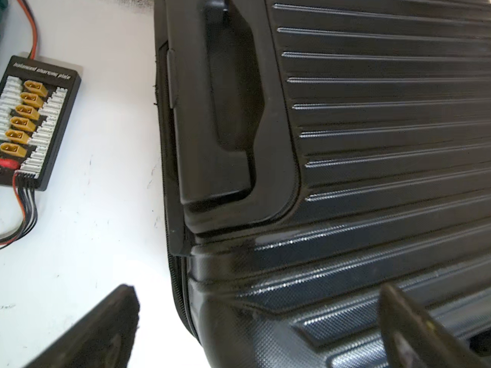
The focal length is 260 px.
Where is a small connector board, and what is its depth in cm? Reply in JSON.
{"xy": [24, 124], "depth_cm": 27.9}
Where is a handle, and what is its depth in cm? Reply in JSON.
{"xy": [214, 175], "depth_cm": 15.2}
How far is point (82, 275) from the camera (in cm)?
27.6
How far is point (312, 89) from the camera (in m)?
0.18
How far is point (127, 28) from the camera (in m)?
0.36
